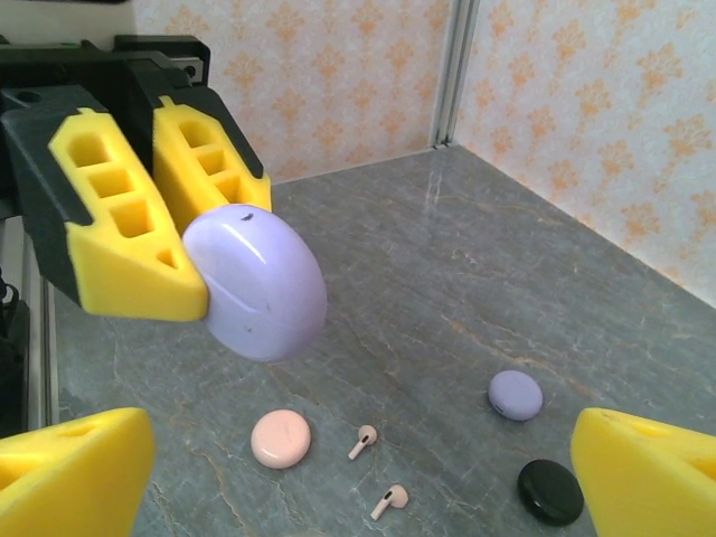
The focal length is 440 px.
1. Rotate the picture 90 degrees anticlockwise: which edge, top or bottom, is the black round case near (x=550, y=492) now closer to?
Top.
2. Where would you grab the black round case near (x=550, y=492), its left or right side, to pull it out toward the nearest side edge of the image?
Right.
